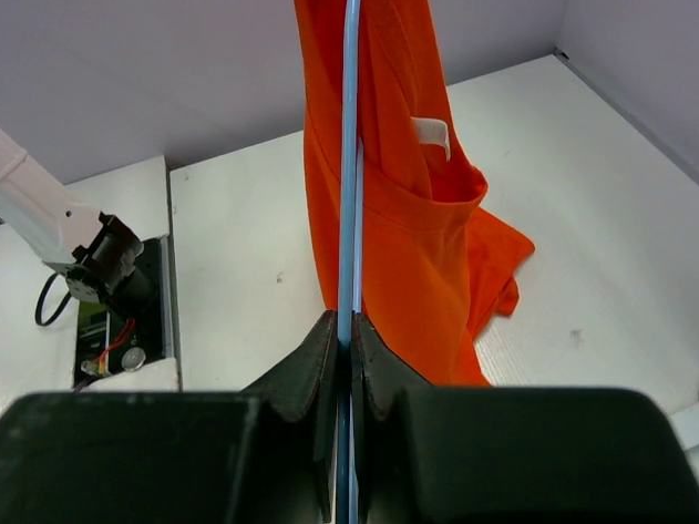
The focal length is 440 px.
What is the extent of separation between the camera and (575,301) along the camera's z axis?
500 millimetres

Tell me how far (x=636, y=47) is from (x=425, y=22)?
62.5 cm

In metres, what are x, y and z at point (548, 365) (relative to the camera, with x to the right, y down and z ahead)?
(0.212, 0.109, 0.464)

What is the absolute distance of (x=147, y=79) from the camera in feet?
2.072

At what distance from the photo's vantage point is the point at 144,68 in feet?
2.026

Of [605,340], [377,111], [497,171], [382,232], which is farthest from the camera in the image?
[497,171]

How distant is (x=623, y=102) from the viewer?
26.73 inches

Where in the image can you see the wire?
[350,162]

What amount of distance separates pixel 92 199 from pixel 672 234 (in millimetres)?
832

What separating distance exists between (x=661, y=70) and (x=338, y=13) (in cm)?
64.5

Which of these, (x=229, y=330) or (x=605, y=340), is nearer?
(x=605, y=340)

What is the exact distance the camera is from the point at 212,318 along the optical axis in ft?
1.802

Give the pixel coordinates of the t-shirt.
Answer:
(413,250)

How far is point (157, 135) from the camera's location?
70.5 cm

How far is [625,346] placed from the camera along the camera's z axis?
46.4cm

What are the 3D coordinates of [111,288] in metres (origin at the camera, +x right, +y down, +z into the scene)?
(-0.264, 0.029, 0.478)

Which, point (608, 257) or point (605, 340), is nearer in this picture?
point (605, 340)

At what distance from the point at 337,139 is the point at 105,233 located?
0.381 meters

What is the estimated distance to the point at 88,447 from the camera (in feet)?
0.104
